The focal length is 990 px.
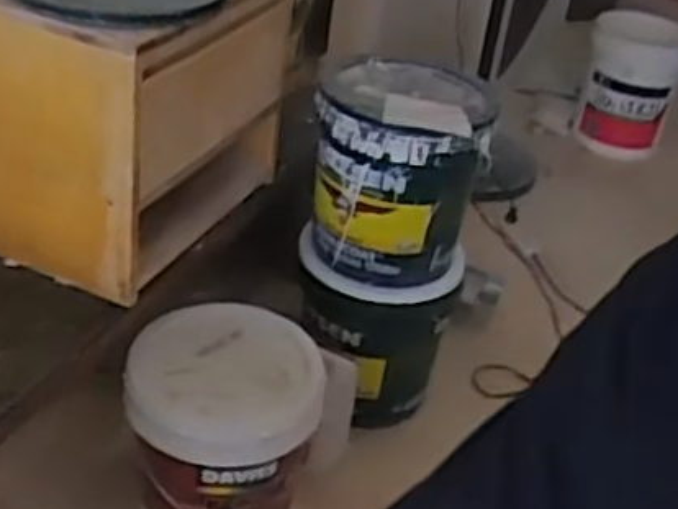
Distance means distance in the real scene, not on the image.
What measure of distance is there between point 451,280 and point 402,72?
371 mm

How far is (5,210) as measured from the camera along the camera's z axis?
1.503 m

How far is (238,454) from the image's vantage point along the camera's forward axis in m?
1.438

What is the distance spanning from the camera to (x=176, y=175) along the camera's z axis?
1.458m

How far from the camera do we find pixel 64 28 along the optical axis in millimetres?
1246

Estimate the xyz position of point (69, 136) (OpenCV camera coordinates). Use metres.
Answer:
(-0.374, -0.164, 1.361)

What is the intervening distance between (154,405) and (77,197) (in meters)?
0.322

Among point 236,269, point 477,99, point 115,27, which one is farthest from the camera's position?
point 236,269

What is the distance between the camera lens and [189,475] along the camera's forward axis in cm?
146.2

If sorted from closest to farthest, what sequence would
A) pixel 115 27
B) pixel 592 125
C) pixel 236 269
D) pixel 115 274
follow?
pixel 115 27 < pixel 115 274 < pixel 236 269 < pixel 592 125

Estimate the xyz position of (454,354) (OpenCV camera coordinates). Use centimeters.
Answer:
(24.1, 20.8, 208.7)

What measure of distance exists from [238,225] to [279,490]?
633mm

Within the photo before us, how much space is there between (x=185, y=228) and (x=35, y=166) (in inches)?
10.04

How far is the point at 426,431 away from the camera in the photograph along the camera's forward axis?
1990 millimetres

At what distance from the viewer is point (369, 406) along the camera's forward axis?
6.095ft

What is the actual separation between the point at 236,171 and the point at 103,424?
24.31 inches

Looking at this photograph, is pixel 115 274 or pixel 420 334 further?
pixel 420 334

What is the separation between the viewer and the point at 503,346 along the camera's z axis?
7.035 ft

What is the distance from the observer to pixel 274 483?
1.500 metres

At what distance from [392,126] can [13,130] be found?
22.15 inches

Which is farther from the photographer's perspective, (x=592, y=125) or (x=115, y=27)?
(x=592, y=125)

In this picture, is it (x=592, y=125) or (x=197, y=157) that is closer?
(x=197, y=157)

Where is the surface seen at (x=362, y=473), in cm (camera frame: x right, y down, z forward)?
(4.6, 42.7, 194.8)
